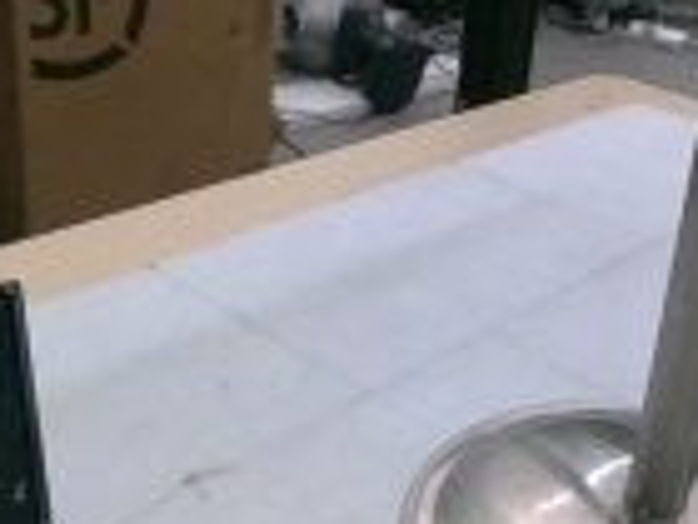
Input: I need the actual distance from the spot at pixel (685,107) to the spot at pixel (57,506), not the on-screen one.
Output: 56.4 cm
Input: Is the spot at pixel (635,356) or is the spot at pixel (266,207) the farther one from the camera?
Output: the spot at pixel (266,207)
Input: The spot at pixel (32,212) — depth?
Output: 180.3 cm
Input: Which is the far one, the spot at pixel (271,366) or the spot at pixel (685,107)?
Output: the spot at pixel (685,107)
Input: Say the depth of the spot at pixel (57,506).
Output: 33.2 cm
Input: Could you tell me how far apart the spot at pixel (271,366) and the spot at pixel (635,356) really are?
Output: 14.6 cm
Input: how far away is the spot at pixel (246,147) from the camera in this shot
Output: 209.6 cm
